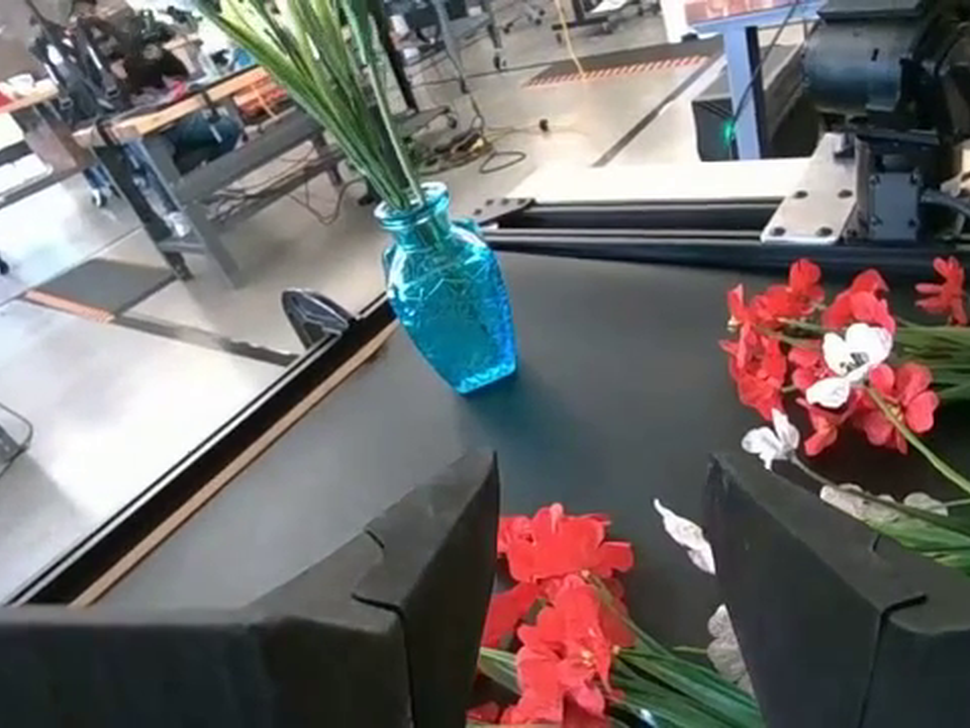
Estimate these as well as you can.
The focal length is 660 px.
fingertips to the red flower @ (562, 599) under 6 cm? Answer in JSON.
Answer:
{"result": false}
